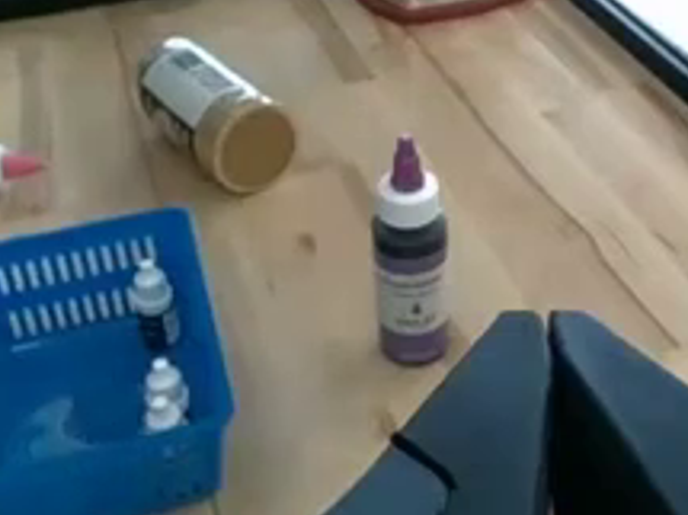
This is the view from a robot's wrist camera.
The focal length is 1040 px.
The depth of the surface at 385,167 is 64.7 cm.
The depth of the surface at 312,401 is 49.8 cm.
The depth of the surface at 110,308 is 54.0 cm.
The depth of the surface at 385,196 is 46.1 cm.
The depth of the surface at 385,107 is 70.4 cm.
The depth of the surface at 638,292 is 53.6 cm.
